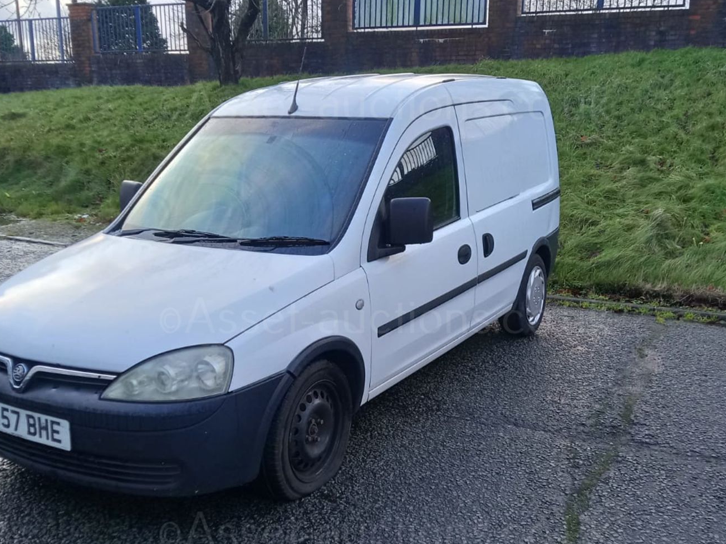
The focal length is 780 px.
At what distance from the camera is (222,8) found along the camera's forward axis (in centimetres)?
1667

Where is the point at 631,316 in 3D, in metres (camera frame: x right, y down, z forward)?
(2.40, 0.40, 6.89)

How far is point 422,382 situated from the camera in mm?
5148

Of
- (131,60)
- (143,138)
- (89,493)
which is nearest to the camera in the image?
(89,493)

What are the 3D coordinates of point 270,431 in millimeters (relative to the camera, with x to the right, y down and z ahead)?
(-391, 681, 3282)

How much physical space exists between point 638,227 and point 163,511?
21.3 ft

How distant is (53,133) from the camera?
15642mm

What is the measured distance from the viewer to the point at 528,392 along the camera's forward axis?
16.3 ft

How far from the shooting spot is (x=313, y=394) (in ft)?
11.7

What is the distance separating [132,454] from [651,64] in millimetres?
13126

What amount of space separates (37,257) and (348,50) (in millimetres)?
10858

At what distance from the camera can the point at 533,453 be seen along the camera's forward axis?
4.11m

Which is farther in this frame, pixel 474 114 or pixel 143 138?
pixel 143 138

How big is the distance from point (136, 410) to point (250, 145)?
75.3 inches

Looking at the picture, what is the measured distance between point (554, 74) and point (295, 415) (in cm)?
1195

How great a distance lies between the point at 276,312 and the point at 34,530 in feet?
4.62

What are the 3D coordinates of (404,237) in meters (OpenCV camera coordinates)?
(0.20, -0.17, 3.78)

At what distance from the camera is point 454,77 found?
205 inches

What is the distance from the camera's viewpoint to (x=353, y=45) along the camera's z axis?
1791 cm

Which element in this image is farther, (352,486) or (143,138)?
(143,138)

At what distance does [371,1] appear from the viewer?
1836 cm

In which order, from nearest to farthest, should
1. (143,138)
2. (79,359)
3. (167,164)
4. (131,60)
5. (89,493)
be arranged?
(79,359)
(89,493)
(167,164)
(143,138)
(131,60)

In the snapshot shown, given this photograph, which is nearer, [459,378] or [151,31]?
[459,378]
